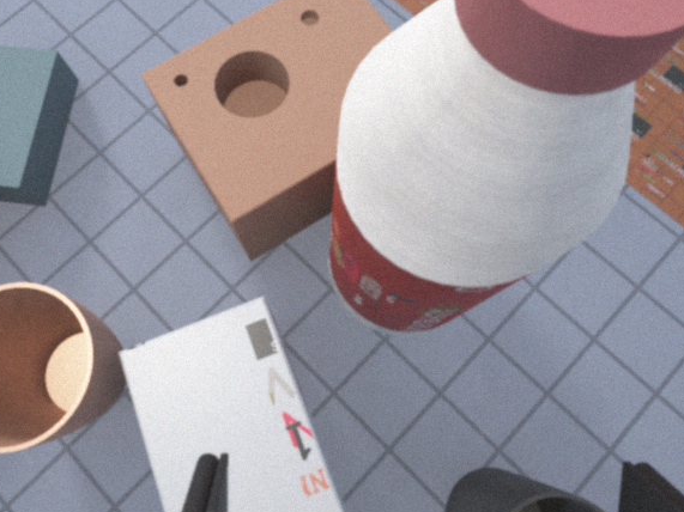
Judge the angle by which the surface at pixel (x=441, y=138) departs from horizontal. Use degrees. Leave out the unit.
65
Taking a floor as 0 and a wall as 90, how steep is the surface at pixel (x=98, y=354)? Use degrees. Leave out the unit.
89
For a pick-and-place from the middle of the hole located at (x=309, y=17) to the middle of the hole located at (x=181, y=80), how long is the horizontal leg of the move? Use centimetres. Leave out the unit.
5
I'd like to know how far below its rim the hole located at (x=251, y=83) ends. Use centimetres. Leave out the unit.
2
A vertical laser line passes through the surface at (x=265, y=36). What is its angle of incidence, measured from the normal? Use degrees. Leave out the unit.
0
